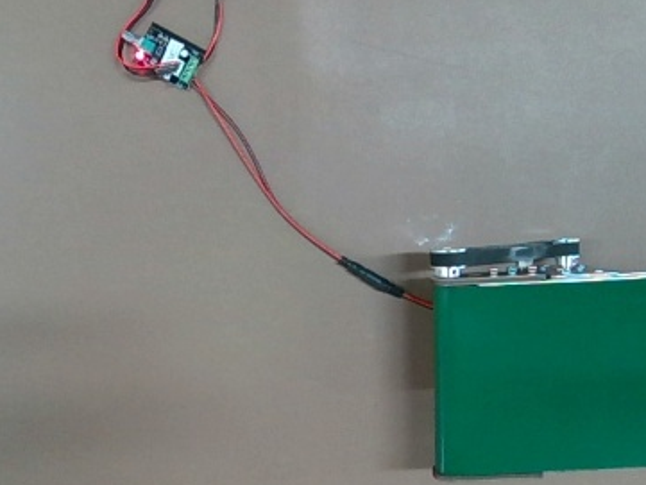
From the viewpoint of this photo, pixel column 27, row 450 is 57.3 cm away.
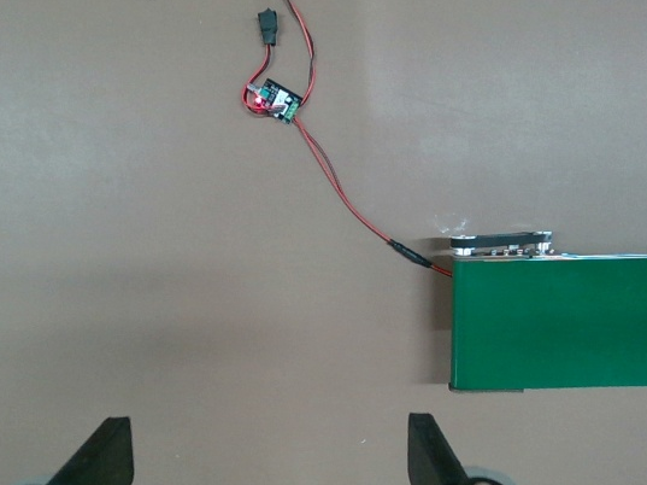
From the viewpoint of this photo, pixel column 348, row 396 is 60.7 cm away.
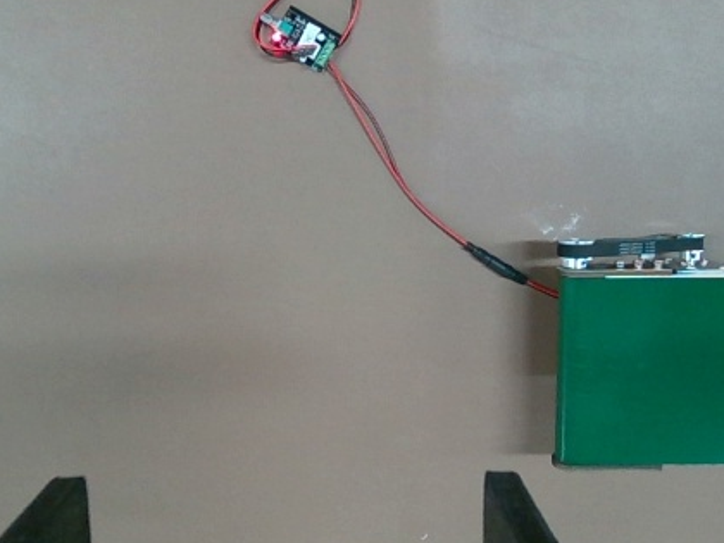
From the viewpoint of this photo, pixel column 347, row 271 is 57.3 cm away.
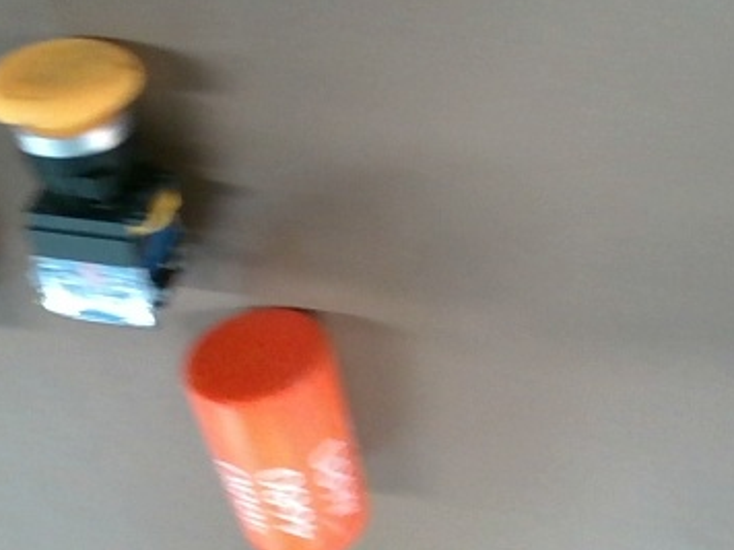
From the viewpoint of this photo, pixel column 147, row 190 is 22.4 cm away.
